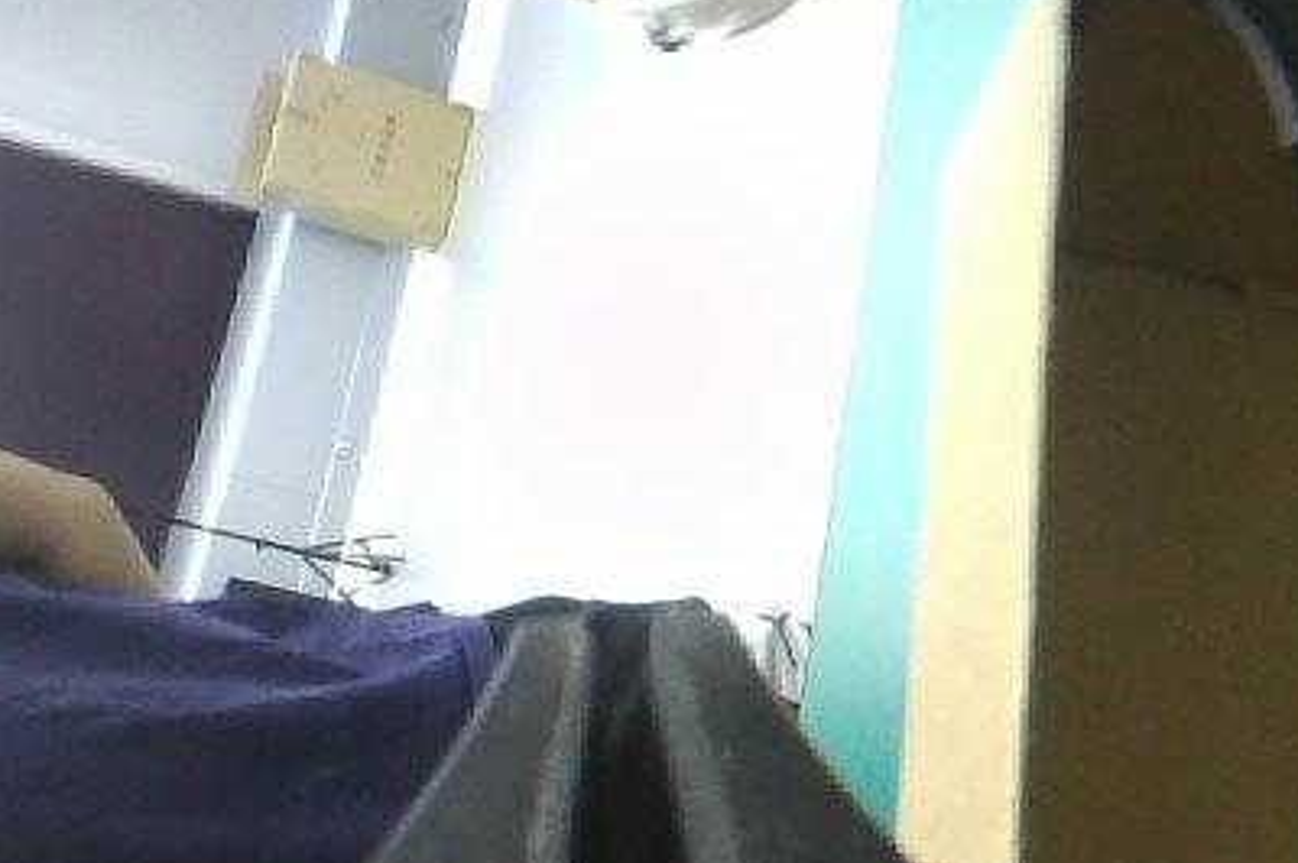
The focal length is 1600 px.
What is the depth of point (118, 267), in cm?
513.5
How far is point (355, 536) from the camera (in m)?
5.171
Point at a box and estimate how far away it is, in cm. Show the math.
Location: (361, 150)
Opposite edges: (250, 121), (459, 181)
Span in the image = sqrt((459 - 250)^2 + (181 - 121)^2) = 217 px
Real span ≈ 71.1 cm
Depth = focal length * real span / span in the image = 1600 * 71.1 / 217 = 524.2 cm
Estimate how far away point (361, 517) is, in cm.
520.2
